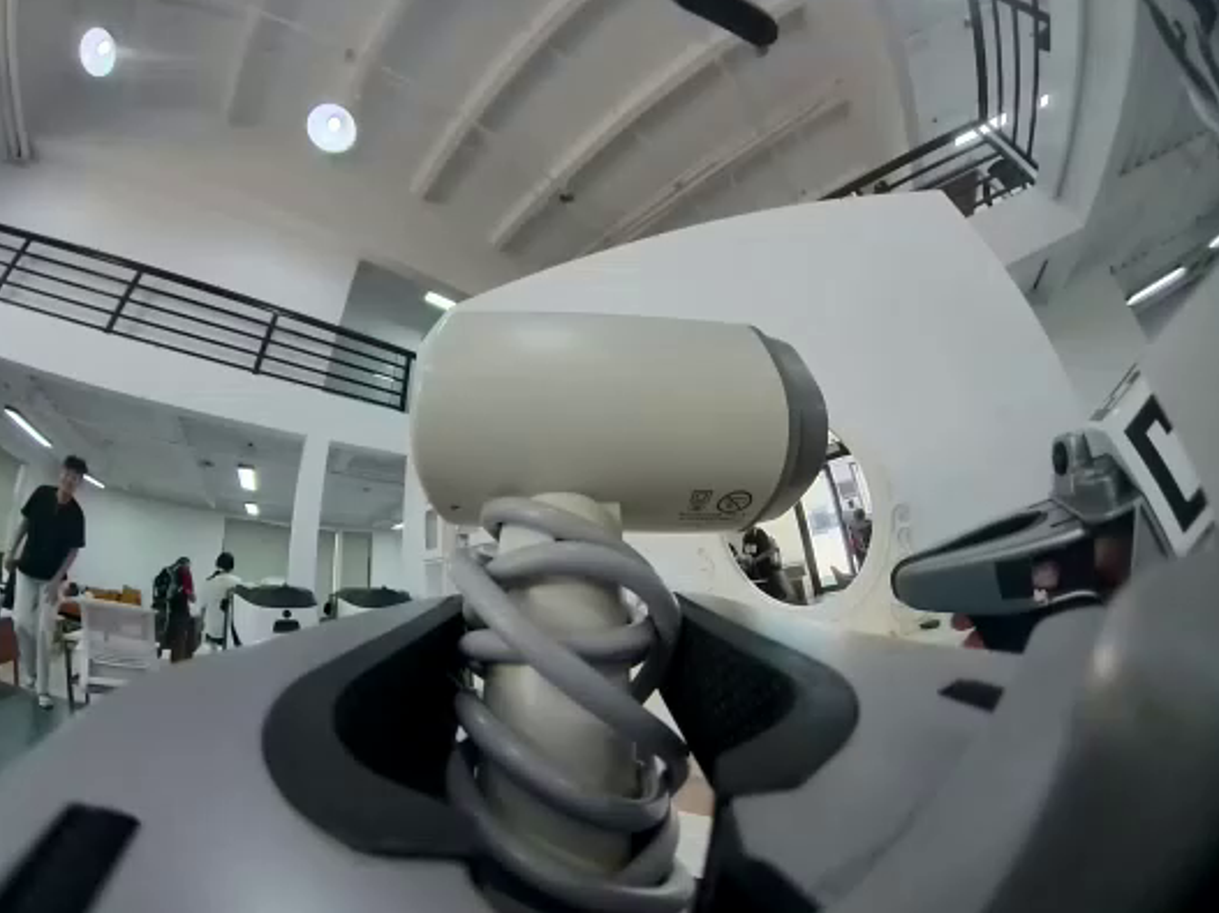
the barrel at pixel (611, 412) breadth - 5.2 cm
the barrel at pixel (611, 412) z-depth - 7.8 cm
